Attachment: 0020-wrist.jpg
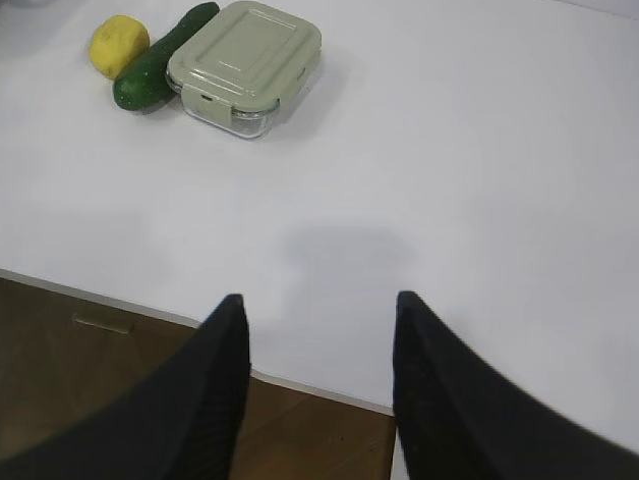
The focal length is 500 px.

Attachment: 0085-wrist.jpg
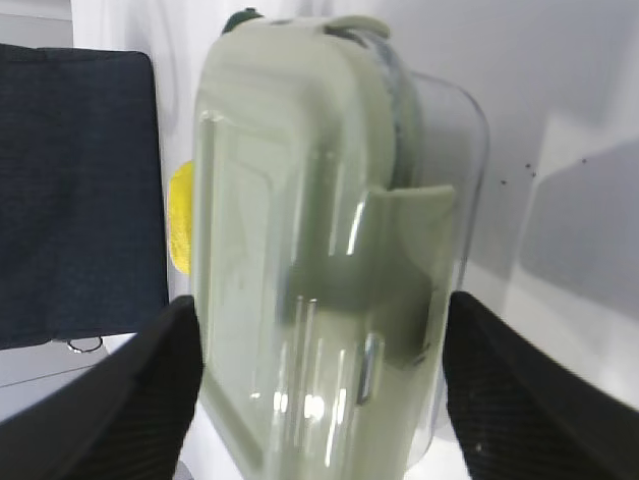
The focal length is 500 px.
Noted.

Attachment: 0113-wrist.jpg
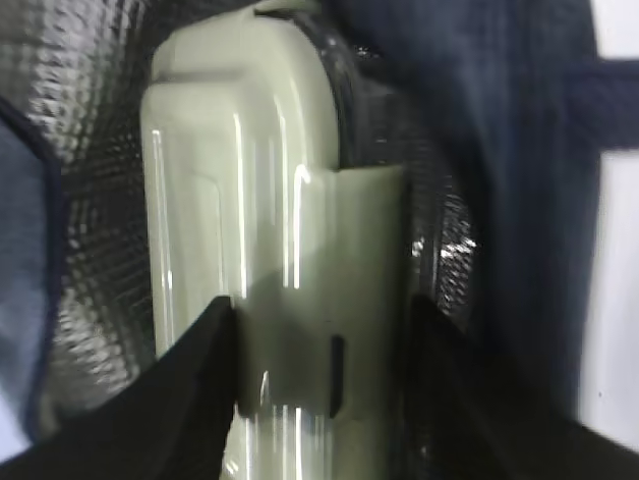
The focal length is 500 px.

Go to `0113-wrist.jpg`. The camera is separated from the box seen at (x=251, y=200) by 9 centimeters.
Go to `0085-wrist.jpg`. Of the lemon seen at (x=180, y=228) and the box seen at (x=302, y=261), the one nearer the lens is the box.
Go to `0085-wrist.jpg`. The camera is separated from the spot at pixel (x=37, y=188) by 36 centimeters.
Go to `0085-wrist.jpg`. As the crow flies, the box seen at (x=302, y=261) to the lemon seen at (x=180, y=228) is 16 centimeters.
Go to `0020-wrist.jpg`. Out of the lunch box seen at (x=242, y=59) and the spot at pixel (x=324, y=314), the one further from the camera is the lunch box seen at (x=242, y=59).
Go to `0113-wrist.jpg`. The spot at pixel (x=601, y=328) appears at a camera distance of 33 centimeters.
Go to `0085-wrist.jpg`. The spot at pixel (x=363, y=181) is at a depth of 9 centimeters.
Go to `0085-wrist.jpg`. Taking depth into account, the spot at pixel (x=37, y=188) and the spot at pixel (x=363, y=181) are 34 centimeters apart.
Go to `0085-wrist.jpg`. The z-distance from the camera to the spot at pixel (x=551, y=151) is 12 centimeters.
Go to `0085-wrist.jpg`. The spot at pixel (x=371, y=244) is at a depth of 9 centimeters.
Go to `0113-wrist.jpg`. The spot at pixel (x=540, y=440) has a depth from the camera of 7 centimeters.
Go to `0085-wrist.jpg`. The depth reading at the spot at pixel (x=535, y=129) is 12 centimeters.
